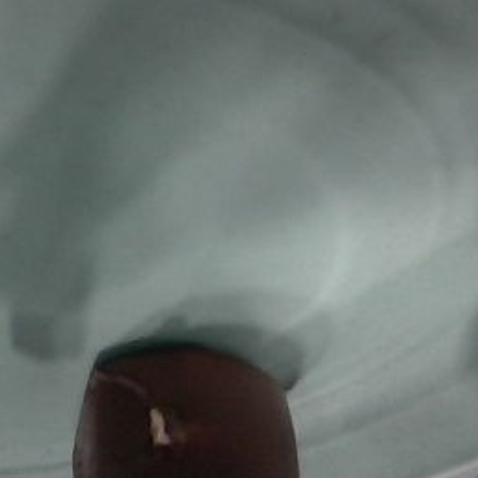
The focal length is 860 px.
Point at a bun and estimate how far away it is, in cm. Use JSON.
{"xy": [183, 473], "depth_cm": 13.8}
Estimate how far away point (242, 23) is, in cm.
8.6
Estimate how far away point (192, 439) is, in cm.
14.2
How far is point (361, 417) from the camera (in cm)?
17.9
